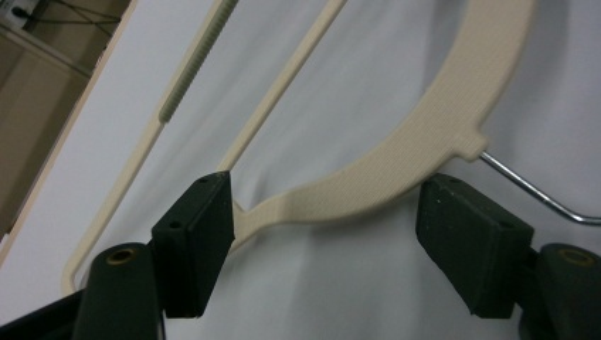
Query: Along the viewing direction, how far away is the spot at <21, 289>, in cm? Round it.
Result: 25 centimeters.
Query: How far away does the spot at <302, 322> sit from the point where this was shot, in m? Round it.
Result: 0.12 meters.
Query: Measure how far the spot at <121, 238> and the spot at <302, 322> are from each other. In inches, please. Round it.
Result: 6 inches.
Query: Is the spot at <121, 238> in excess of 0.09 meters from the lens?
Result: Yep.
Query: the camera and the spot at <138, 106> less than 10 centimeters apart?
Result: Nope.
